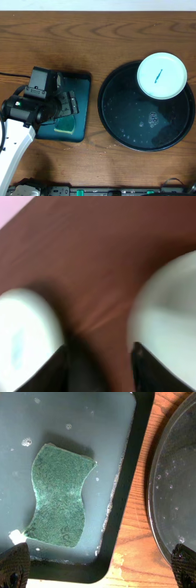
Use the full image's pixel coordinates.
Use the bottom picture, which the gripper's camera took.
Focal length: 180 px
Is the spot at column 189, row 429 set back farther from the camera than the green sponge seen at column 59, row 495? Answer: Yes.
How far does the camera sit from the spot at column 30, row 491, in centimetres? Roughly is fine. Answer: Roughly 23 centimetres.
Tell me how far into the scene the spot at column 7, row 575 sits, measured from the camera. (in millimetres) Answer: Roughly 75 millimetres.
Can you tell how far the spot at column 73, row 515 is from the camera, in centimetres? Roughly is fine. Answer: Roughly 22 centimetres.
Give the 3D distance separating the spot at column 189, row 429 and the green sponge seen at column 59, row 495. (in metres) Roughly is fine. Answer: Roughly 0.22 metres.
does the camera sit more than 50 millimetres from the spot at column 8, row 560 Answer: Yes.
